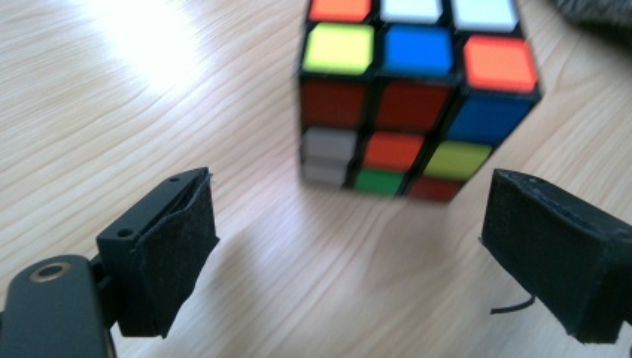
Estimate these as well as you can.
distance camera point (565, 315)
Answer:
6.6 centimetres
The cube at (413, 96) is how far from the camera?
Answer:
7.6 centimetres
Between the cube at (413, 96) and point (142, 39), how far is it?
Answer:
15.4 centimetres
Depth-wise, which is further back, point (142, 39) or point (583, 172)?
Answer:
point (142, 39)
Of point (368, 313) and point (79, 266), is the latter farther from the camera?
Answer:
no
